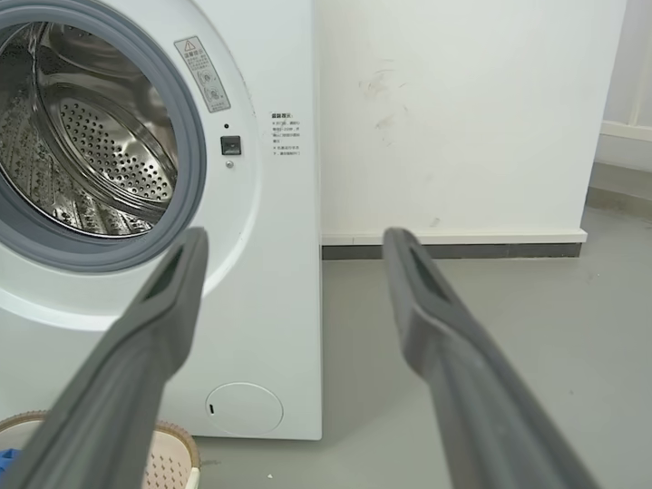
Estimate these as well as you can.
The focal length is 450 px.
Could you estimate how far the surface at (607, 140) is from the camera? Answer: 1.540 m
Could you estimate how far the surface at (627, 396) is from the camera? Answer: 0.806 m
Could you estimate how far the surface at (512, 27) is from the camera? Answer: 0.961 m
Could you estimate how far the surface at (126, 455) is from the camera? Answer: 0.067 m
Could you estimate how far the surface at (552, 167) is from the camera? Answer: 1.110 m
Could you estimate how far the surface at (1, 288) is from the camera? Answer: 0.584 m
